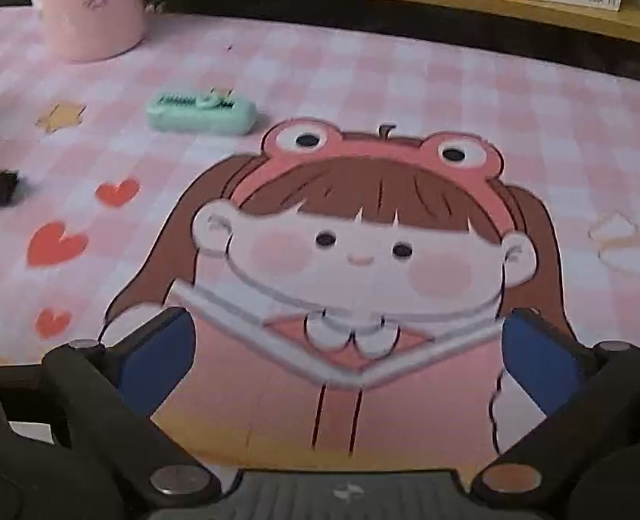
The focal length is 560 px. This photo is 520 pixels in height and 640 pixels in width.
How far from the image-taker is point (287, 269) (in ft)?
0.88

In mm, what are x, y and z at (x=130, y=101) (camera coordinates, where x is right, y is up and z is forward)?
(-134, 108, 370)

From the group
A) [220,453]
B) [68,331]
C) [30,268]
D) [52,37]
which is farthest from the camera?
[52,37]

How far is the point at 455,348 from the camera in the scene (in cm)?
23.6

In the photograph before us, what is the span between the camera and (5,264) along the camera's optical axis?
26.3cm

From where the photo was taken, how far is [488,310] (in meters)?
0.25

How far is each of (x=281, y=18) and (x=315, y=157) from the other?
0.23 metres

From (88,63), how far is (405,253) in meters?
0.31

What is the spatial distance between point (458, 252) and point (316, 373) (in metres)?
0.10

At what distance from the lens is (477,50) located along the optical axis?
43.4 centimetres

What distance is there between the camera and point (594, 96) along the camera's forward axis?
1.266 feet

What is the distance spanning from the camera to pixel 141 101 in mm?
370

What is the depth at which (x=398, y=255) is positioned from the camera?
0.898 ft

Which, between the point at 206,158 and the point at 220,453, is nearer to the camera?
the point at 220,453

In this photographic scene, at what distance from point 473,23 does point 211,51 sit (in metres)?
0.23

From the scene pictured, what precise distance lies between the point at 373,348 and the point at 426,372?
25 millimetres

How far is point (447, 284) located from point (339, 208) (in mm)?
73

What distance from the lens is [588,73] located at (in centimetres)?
41.4

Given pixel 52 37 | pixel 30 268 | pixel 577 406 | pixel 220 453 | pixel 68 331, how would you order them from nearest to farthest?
pixel 577 406, pixel 220 453, pixel 68 331, pixel 30 268, pixel 52 37

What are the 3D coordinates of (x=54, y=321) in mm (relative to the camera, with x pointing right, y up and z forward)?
(-123, -31, 241)

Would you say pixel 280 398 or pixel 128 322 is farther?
pixel 128 322

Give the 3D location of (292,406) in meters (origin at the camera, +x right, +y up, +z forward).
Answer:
(-0.011, -0.058, 0.218)

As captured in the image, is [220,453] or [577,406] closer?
[577,406]
